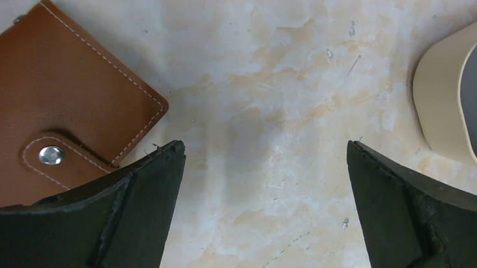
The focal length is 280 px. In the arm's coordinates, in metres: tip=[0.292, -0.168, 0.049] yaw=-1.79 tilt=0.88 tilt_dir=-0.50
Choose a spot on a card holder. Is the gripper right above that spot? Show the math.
Card holder: pixel (70, 103)
Spot straight below the gripper: (247, 139)
Error right in the picture ≈ -0.091 m
Error up in the picture ≈ 0.024 m
Picture right, in the arm's axes = (cos(yaw), sin(yaw)) = (cos(-1.79), sin(-1.79)) = (-0.217, -0.976)
Picture up, in the arm's axes = (-sin(yaw), cos(yaw)) = (0.976, -0.217)
Move = error right × picture right + error up × picture up = -0.091 × (-0.217, -0.976) + 0.024 × (0.976, -0.217) = (0.043, 0.084) m
New position = tip + move = (0.292, -0.168) + (0.043, 0.084) = (0.335, -0.084) m
Distance to move = √(0.043² + 0.084²) = 0.094 m
Lined up (within 0.02 m)? 0.094 ≥ 0.02, so no
